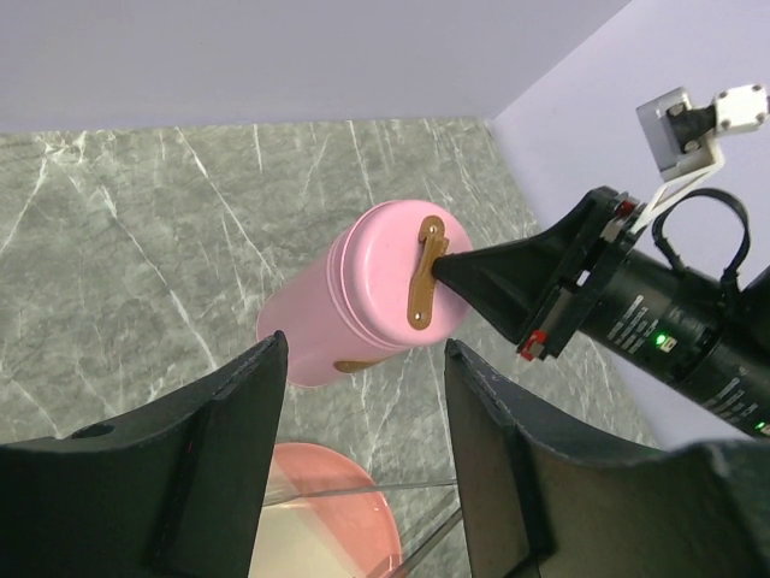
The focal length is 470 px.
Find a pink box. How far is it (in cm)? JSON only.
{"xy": [341, 312], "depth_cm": 32.7}
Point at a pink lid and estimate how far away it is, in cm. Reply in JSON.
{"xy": [383, 249], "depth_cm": 32.3}
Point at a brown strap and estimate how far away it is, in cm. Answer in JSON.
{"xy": [431, 237], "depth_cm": 32.8}
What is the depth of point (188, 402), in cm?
9.0
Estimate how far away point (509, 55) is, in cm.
69.3
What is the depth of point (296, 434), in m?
0.432
